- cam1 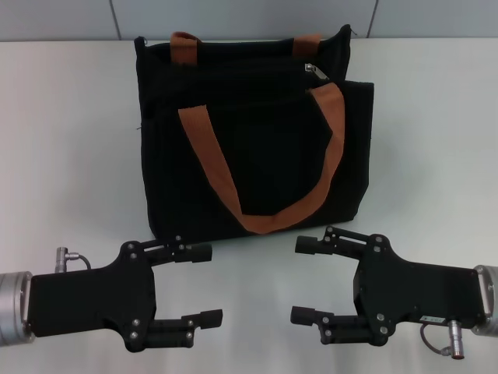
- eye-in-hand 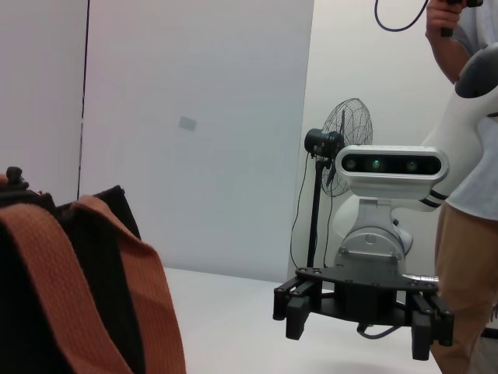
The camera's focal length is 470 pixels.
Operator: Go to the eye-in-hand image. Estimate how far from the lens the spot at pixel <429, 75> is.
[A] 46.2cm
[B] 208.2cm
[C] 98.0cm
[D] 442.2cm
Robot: B
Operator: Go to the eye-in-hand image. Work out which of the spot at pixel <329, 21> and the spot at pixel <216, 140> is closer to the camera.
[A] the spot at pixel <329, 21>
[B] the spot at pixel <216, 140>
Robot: B
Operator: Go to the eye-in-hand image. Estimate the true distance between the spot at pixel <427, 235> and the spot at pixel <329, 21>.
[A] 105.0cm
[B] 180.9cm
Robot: A
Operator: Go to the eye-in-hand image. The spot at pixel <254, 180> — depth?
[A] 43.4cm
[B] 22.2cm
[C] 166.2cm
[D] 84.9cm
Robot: D
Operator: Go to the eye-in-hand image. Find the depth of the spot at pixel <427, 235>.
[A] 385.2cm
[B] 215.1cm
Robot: B
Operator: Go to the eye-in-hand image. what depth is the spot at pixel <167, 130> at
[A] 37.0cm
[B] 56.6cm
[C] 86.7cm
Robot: C
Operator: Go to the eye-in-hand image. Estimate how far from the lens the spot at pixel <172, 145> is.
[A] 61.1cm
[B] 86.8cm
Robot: B
